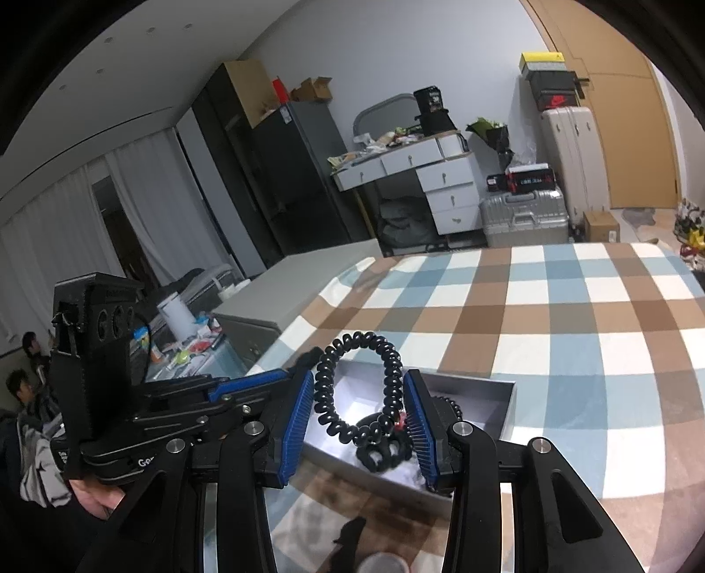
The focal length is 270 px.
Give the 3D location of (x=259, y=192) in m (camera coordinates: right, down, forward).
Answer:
(-0.962, -1.083, 2.325)

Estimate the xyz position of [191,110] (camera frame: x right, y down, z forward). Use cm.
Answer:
(-188.5, -218.3, 200.0)

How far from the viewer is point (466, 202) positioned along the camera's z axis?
148.0 cm

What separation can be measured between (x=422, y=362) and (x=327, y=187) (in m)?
1.865

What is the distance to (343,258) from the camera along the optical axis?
0.642 metres

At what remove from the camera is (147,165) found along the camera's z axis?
222.7 centimetres

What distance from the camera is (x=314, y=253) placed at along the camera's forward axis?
2.713ft

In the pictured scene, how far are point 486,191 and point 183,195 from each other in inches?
129.41

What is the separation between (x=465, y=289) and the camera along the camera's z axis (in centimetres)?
41.2

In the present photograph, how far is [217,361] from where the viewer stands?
0.805 metres

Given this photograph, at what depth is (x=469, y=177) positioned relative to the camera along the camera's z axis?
1382 mm

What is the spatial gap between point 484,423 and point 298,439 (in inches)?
7.36

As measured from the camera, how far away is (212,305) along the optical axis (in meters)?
1.501

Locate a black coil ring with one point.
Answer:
[361, 388]

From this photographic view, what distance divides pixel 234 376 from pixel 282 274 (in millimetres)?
402

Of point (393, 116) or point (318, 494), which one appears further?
point (393, 116)

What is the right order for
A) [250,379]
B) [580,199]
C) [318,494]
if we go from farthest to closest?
[580,199] > [318,494] > [250,379]

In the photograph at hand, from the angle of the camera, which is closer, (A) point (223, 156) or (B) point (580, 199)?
(B) point (580, 199)
